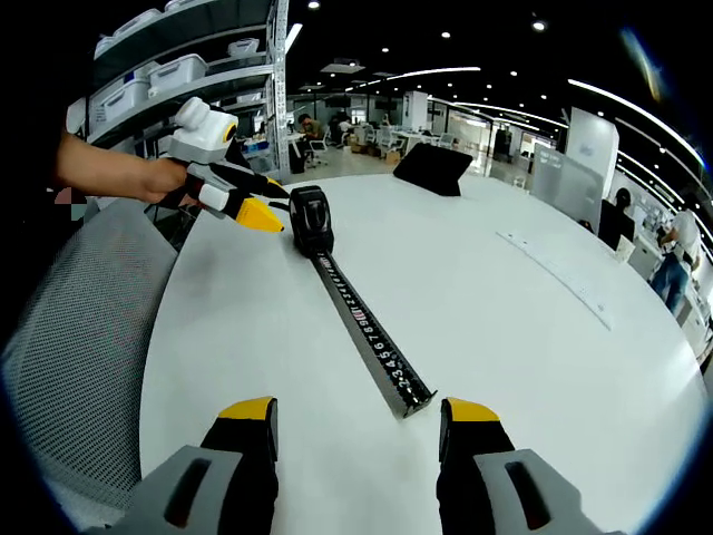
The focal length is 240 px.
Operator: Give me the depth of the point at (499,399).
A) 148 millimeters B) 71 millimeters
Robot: A
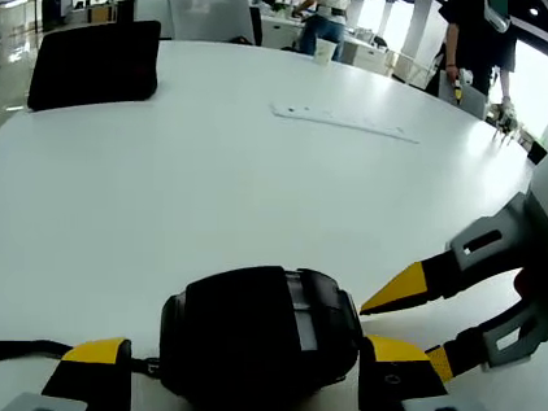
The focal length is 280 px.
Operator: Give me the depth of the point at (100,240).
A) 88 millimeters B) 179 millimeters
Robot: B
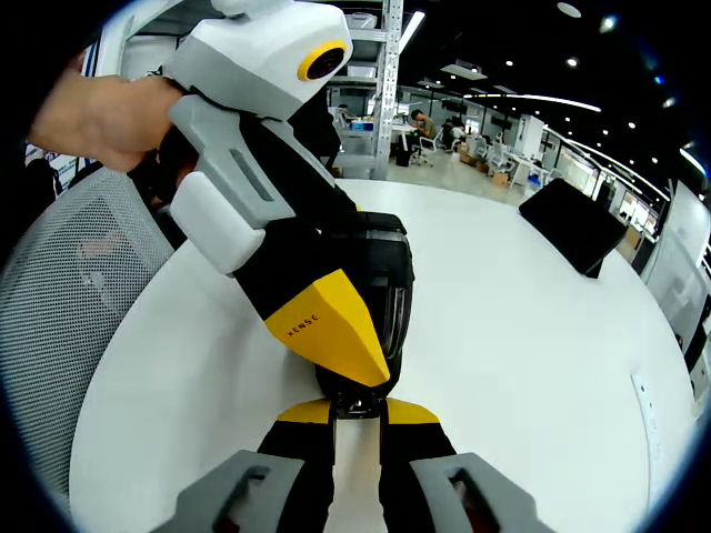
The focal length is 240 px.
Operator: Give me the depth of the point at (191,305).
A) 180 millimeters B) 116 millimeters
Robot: A
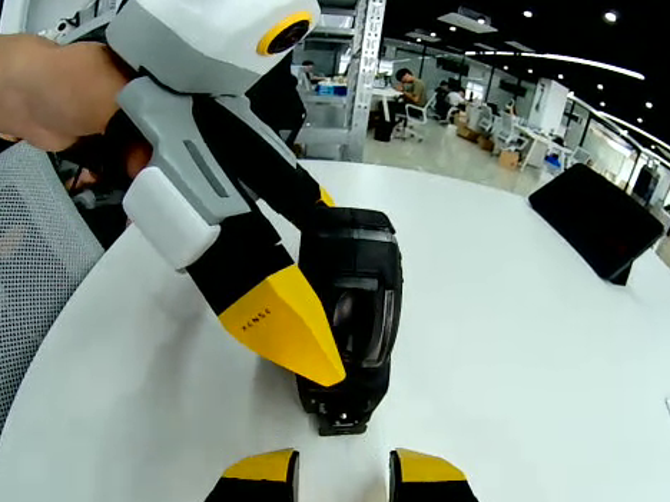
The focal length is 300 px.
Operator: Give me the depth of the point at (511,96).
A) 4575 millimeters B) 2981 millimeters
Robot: A
